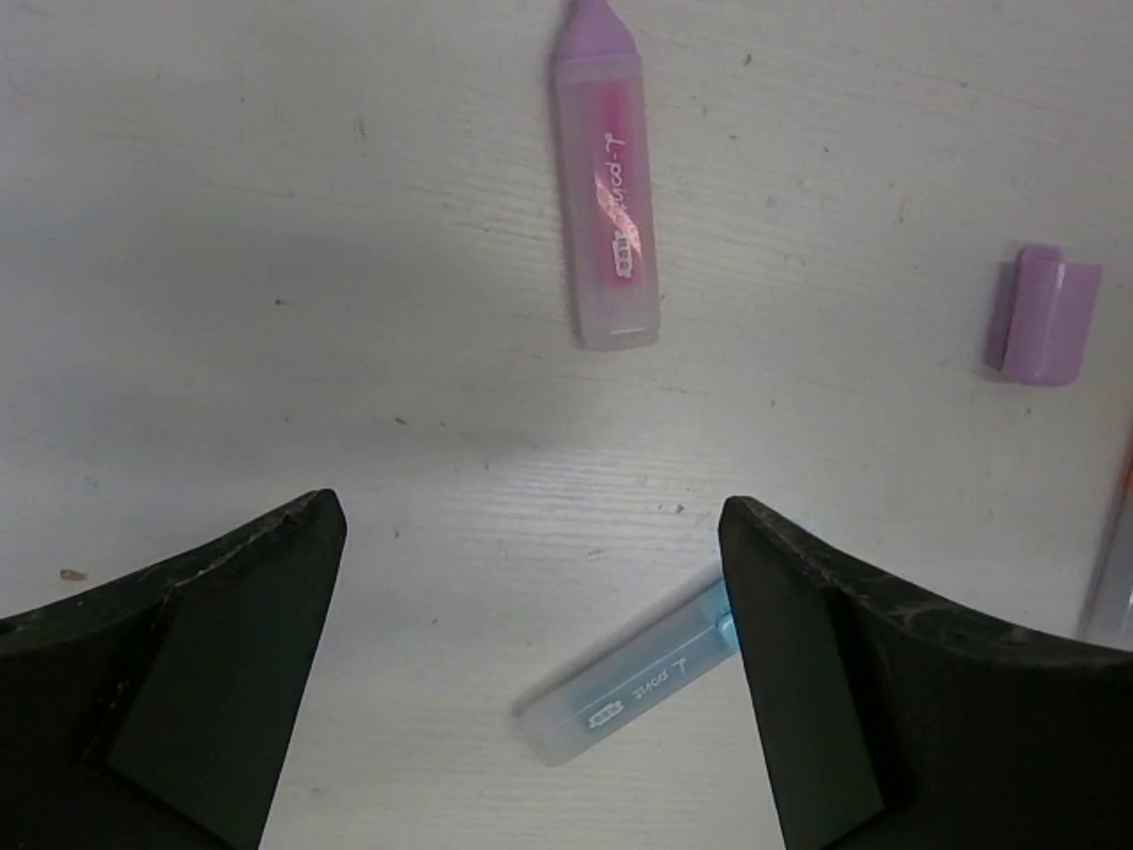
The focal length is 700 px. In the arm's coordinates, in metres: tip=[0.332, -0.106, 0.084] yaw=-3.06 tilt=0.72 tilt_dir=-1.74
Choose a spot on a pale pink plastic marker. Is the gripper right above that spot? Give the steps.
Pale pink plastic marker: pixel (599, 75)
Spot straight below the gripper: (491, 444)
Error right in the picture ≈ 0.027 m
Error up in the picture ≈ 0.102 m
Picture right, in the arm's axes = (cos(yaw), sin(yaw)) = (cos(-3.06), sin(-3.06)) = (-0.997, -0.082)
Picture up, in the arm's axes = (-sin(yaw), cos(yaw)) = (0.082, -0.997)
Move = error right × picture right + error up × picture up = 0.027 × (-0.997, -0.082) + 0.102 × (0.082, -0.997) = (-0.019, -0.104) m
Goal = tip + move = (0.332, -0.106) + (-0.019, -0.104) = (0.313, -0.210) m
Length of the move = √((-0.019)² + (-0.104)²) = 0.106 m
Lined up (within 0.02 m)? 0.106 ≥ 0.02, so no
